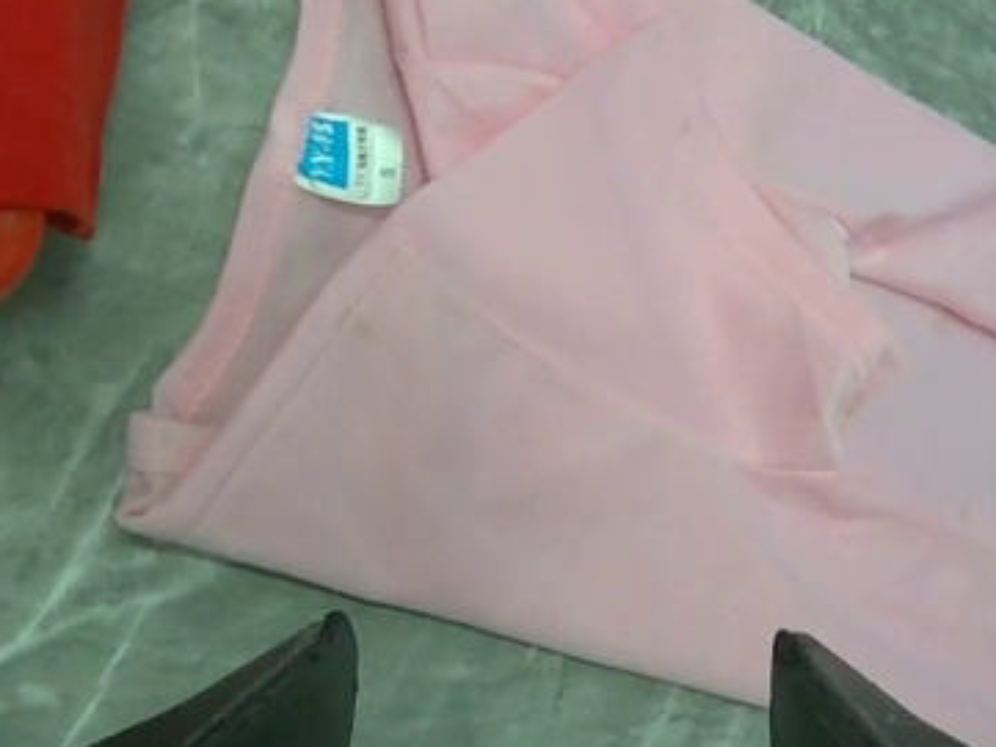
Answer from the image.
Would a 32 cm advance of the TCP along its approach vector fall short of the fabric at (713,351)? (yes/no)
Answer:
No.
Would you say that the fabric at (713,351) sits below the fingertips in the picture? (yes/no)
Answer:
No.
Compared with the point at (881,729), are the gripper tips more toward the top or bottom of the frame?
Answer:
Top.
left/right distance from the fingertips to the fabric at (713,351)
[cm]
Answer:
4.2 to the right
